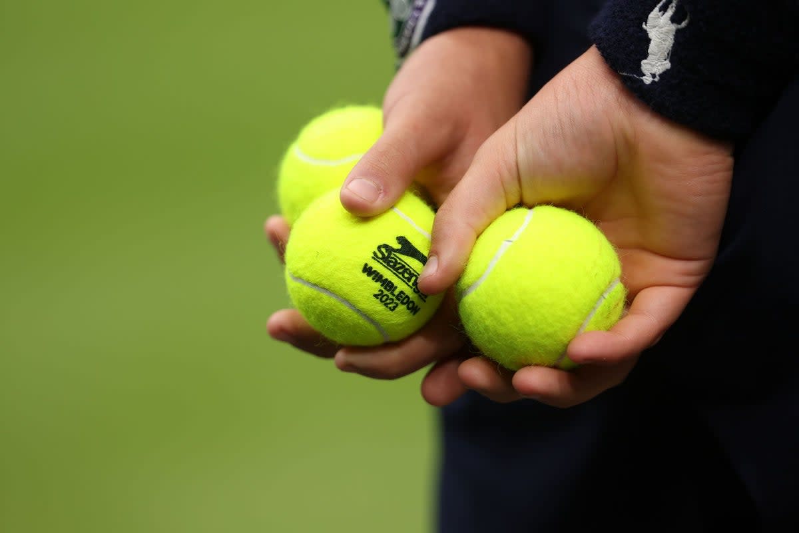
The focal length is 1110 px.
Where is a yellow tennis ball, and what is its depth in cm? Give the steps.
Position in the image: (538, 287)
Edge pixels: (471, 340), (602, 234)
Apparent size = sqrt((602 - 471)^2 + (340 - 234)^2) = 169 px
Actual size ≈ 6.6 cm
Distance = focal length * actual size / apparent size = 1110 * 6.6 / 169 = 43.3 cm
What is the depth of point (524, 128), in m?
0.445
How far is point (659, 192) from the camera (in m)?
0.441
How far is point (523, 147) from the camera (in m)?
0.445
